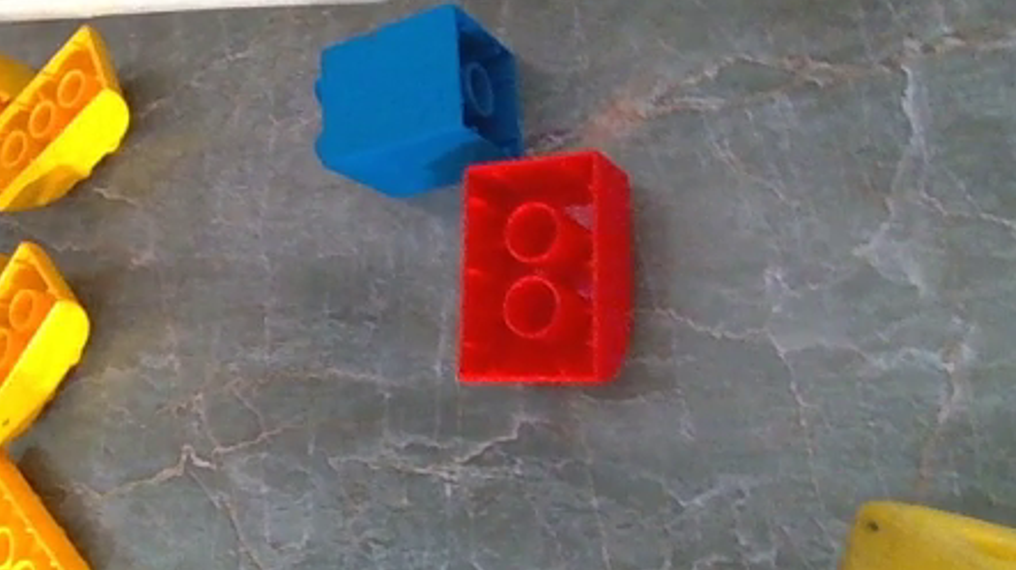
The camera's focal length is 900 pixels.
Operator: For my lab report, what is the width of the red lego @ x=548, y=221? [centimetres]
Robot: 3.6 cm
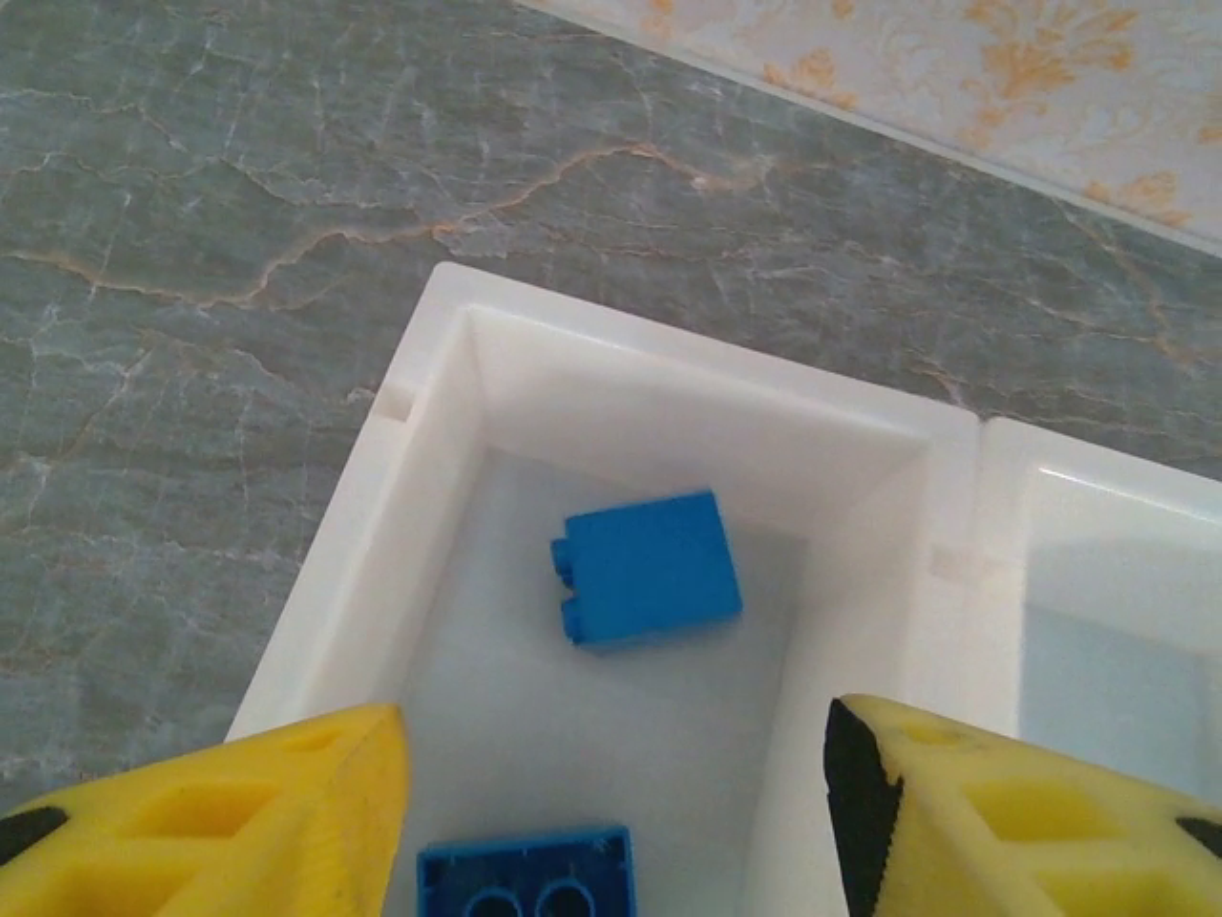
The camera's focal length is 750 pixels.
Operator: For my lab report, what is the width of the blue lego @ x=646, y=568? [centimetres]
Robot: 4.0 cm
